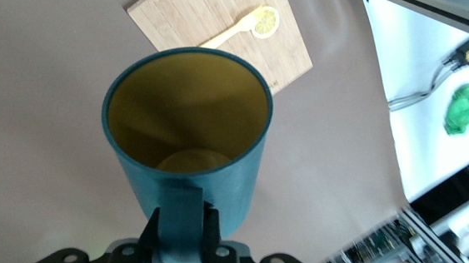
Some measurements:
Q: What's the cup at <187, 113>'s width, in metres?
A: 0.066 m, roughly.
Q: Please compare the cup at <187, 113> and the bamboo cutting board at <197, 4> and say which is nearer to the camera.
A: The cup, by the look of it.
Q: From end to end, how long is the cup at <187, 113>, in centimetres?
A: Estimated 10.3 cm.
